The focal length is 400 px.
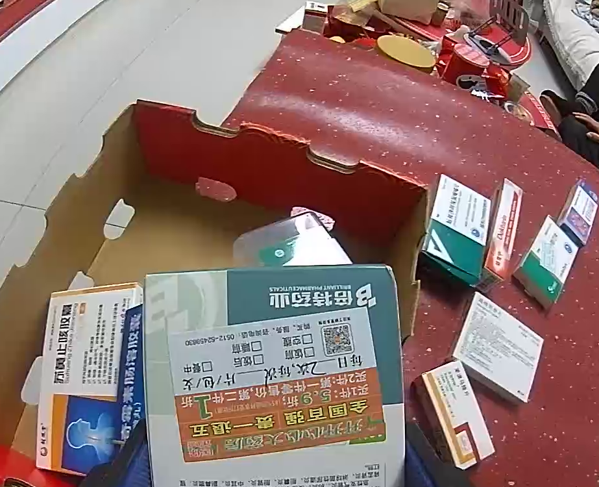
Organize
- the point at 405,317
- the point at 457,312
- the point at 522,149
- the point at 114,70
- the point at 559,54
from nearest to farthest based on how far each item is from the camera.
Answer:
the point at 405,317 → the point at 457,312 → the point at 522,149 → the point at 114,70 → the point at 559,54

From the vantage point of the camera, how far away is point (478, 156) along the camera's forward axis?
469 millimetres

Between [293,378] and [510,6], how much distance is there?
122.4 centimetres

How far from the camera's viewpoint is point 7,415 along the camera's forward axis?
20.0 centimetres

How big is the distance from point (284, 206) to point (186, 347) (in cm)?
24.7

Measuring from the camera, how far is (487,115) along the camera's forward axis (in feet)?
1.75

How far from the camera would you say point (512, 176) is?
46.3 centimetres

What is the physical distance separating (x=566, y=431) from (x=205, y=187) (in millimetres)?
410

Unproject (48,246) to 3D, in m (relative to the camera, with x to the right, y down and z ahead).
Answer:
(-0.167, -0.004, 0.229)

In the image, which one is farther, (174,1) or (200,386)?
(174,1)

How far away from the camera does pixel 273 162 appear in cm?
30.6

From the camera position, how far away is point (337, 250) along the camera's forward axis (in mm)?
257

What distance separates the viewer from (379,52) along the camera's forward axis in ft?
2.02

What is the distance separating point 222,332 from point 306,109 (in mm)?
397

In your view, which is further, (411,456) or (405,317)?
(405,317)

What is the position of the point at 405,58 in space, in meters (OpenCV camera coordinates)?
(0.176, -0.315, 0.601)

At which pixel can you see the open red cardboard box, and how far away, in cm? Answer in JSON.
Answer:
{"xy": [283, 159], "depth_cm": 30.3}

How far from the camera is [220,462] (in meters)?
0.09
